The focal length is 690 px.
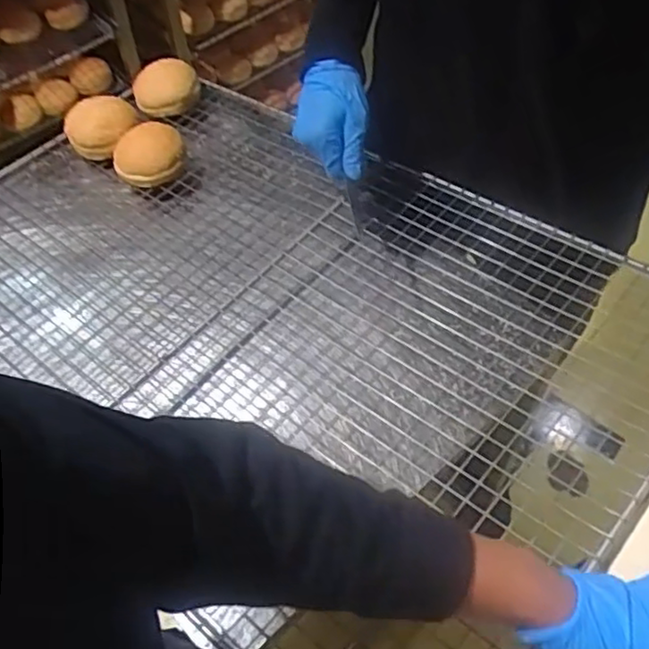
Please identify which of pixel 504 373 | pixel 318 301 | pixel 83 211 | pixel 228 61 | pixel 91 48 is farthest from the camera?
pixel 228 61

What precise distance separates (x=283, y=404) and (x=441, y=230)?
27.6cm

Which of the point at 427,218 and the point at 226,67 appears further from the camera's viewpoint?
the point at 226,67

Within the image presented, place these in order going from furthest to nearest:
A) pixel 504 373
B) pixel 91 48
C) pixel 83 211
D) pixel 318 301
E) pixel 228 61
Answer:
pixel 228 61 > pixel 91 48 > pixel 83 211 > pixel 318 301 > pixel 504 373

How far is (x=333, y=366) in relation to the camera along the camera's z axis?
0.743 m

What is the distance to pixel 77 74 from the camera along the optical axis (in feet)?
5.213

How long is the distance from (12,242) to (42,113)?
0.812m

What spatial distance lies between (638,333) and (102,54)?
1357 mm

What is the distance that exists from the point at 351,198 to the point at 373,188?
0.096ft

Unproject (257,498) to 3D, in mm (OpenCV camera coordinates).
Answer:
(-39, 103, 410)

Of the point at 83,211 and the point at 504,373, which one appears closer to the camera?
the point at 504,373

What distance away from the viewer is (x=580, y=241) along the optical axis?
0.746 m

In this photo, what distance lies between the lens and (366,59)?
788 mm

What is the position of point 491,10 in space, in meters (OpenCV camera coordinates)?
(0.200, -0.377, 0.834)

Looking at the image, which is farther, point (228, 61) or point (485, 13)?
point (228, 61)

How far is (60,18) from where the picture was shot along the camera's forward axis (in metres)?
1.486

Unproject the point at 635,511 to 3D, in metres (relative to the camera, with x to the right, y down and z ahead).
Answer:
(0.251, 0.151, 0.562)

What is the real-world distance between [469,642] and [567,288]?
0.374 meters

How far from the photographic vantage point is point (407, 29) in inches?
34.17

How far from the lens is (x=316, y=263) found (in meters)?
0.816

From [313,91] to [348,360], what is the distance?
0.294 meters

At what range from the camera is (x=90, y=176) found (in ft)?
3.063

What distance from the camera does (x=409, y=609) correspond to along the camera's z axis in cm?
44.4
